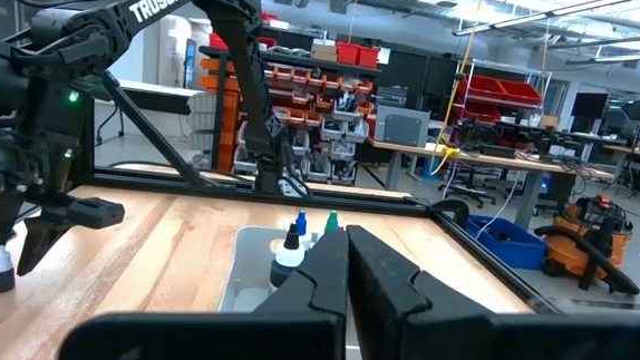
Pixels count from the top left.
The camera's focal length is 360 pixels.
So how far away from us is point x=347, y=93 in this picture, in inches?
About 88.7 in
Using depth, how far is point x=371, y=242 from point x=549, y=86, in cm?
About 613.1 cm
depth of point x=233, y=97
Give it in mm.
About 2486 mm
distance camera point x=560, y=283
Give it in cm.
About 244.3 cm
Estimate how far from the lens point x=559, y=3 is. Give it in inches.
About 183.4 in
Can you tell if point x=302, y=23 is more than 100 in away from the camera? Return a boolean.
True
